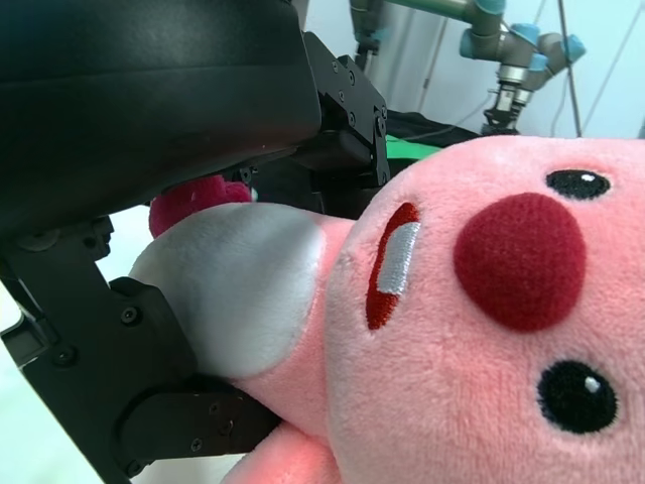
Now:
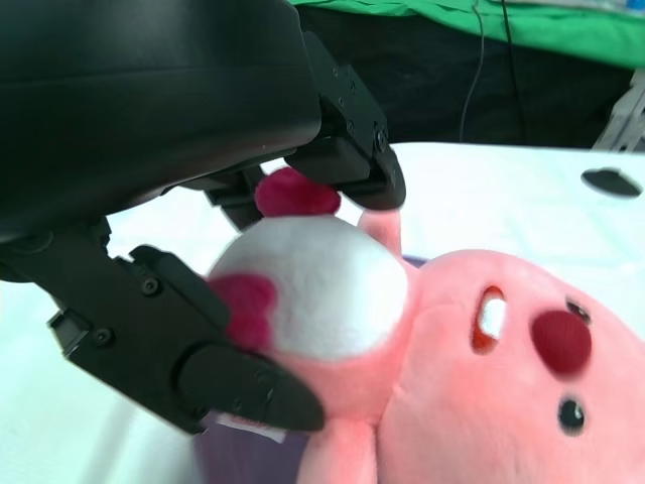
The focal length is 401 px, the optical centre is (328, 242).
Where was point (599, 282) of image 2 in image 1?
out of view
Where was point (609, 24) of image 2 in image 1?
out of view
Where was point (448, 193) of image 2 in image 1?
hidden
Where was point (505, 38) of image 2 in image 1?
hidden
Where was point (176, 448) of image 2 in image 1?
out of view
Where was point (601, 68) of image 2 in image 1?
out of view
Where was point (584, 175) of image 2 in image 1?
out of view
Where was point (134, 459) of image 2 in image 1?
out of view
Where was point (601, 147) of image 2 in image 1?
out of view
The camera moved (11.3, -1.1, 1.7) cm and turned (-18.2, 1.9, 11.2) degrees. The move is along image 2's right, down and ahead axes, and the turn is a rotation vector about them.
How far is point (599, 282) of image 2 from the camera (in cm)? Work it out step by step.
Match in image 1: out of view, so can't triangulate
Depth by eye ≈ 31.1 cm
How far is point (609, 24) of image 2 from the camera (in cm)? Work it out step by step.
Match in image 1: out of view, so can't triangulate
Depth by eye ≈ 62.9 cm
